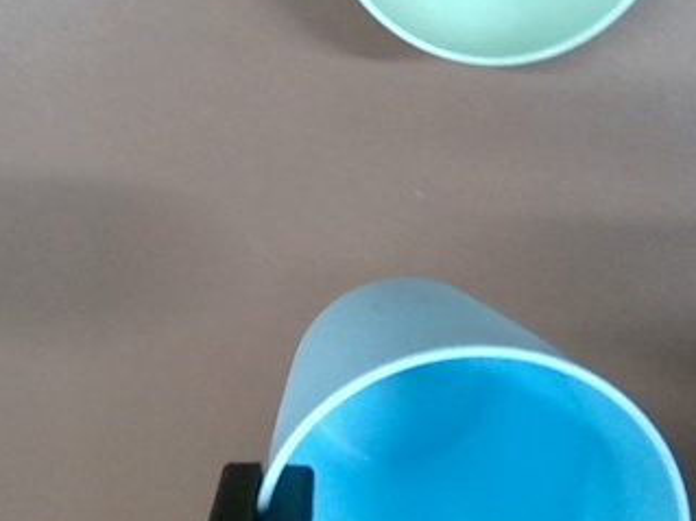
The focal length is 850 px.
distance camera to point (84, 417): 0.407 metres
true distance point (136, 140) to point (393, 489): 0.212 metres
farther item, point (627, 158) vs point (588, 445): point (627, 158)
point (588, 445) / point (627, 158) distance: 0.237 metres
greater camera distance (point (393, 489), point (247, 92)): point (247, 92)
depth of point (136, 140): 0.373 metres
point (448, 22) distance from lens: 0.344 metres
